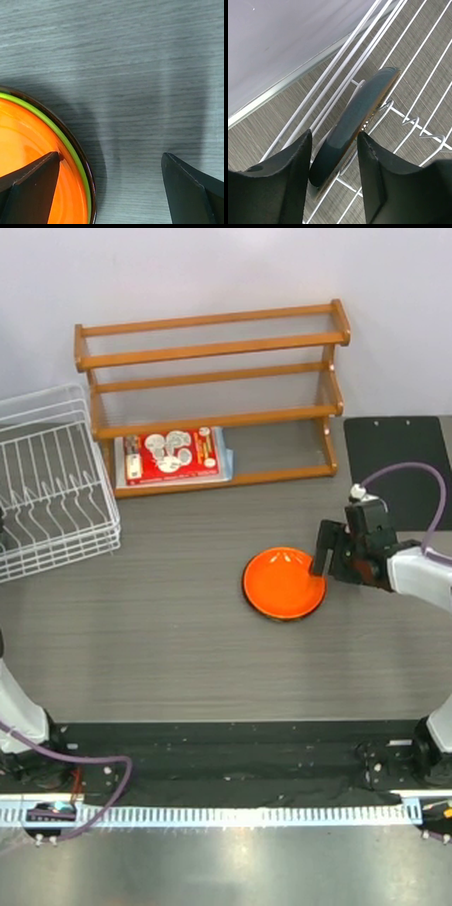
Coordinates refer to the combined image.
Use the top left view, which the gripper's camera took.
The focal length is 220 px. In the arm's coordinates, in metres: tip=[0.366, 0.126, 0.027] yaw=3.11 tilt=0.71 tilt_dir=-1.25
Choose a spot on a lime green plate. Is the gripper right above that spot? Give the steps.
Lime green plate: at (68, 146)
Where the gripper would land: (114, 153)
Offset right in the image ≈ -0.023 m
Offset up in the image ≈ 0.010 m
Image right, in the arm's axes = (cos(yaw), sin(yaw)) = (cos(3.11), sin(3.11)) = (-1.000, 0.032)
Image up, in the arm's axes = (-sin(yaw), cos(yaw)) = (-0.032, -1.000)
Move = offset right · image right + offset up · image up = -0.023 · (-1.000, 0.032) + 0.010 · (-0.032, -1.000) = (0.023, -0.011) m
Target = tip + move = (0.366, 0.126) + (0.023, -0.011) = (0.389, 0.115) m
Length of the move = √(0.023² + (-0.011)²) = 0.025 m
Lined up (within 0.02 m)? 0.025 ≥ 0.02, so no
